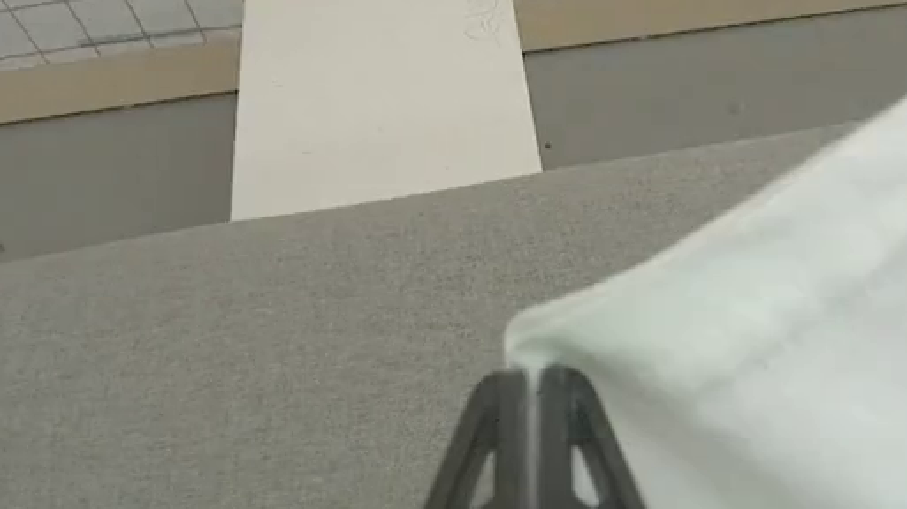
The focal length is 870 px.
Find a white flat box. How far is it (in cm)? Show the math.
Location: (381, 75)
Edges: (237, 93), (520, 51)
Size in the image = sqrt((520 - 237)^2 + (93 - 51)^2) = 286 px
Actual size ≈ 22.0 cm
Depth = focal length * actual size / size in the image = 870 * 22.0 / 286 = 66.9 cm
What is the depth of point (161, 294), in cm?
32.0
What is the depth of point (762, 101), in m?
0.829
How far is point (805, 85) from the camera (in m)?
0.835
